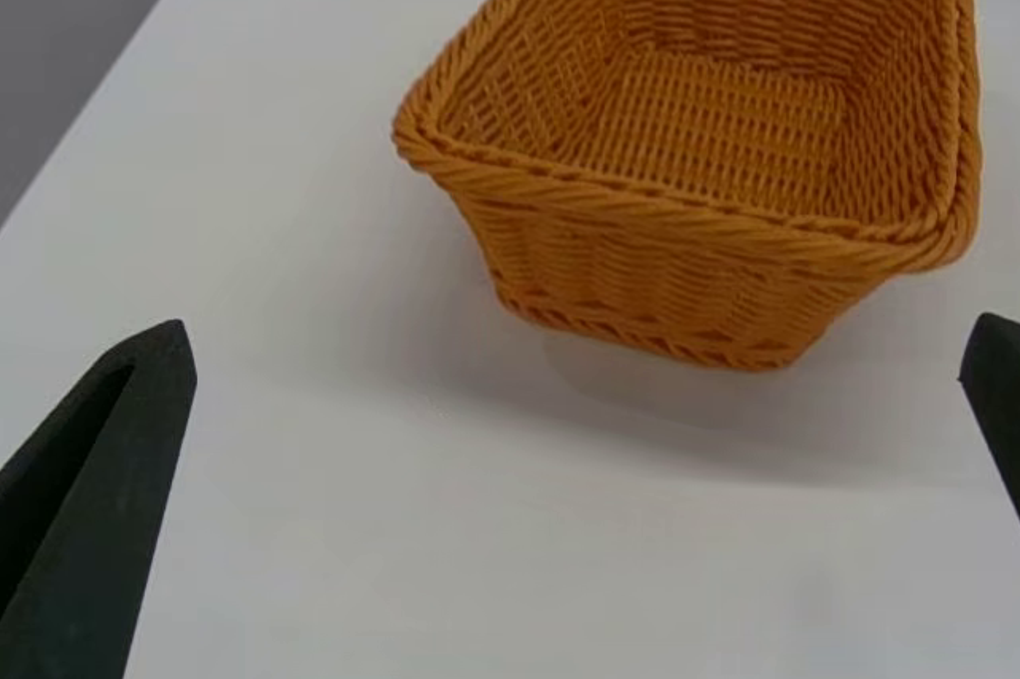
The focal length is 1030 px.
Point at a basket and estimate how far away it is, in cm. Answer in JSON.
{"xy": [689, 115], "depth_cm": 53.2}
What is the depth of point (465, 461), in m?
0.363
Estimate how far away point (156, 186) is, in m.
0.477
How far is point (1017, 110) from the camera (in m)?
0.560
